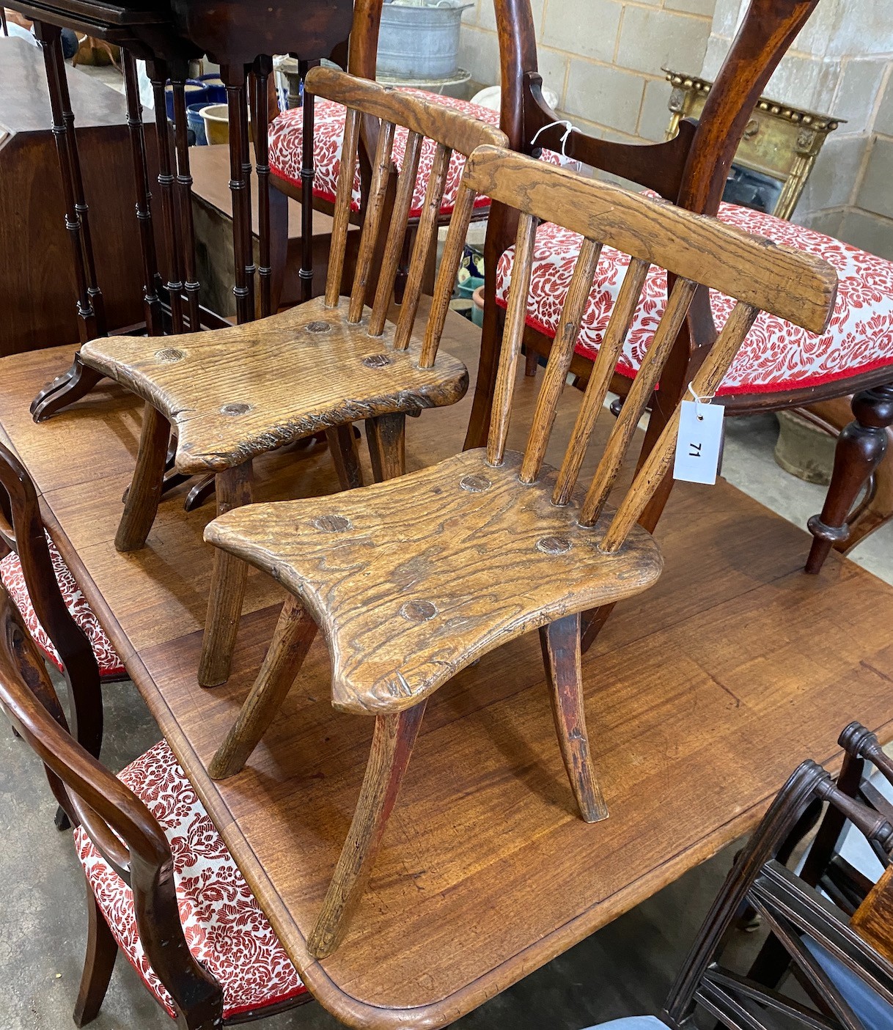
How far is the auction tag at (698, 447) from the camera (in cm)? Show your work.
Opposite edges: (704, 402), (694, 482)
True size ≈ 8.8 cm
Apparent size = √((704 - 694)² + (482 - 402)²) = 81 px
Focal length ≈ 890 px
Distance = focal length × true size / apparent size = 890 × 8.8 / 81 = 96.7 cm
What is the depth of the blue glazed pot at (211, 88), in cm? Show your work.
Opposite edges: (195, 98), (227, 98)
True size ≈ 12.7 cm
Apparent size = 227 - 195 = 32 px
Distance = focal length × true size / apparent size = 890 × 12.7 / 32 = 353.2 cm
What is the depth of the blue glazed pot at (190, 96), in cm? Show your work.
Opposite edges: (165, 102), (209, 102)
True size ≈ 17.3 cm
Apparent size = 209 - 165 = 44 px
Distance = focal length × true size / apparent size = 890 × 17.3 / 44 = 349.9 cm
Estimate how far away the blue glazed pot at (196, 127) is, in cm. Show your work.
Opposite edges: (197, 103), (197, 145)
True size ≈ 16.1 cm
Apparent size = 145 - 103 = 42 px
Distance = focal length × true size / apparent size = 890 × 16.1 / 42 = 341.2 cm
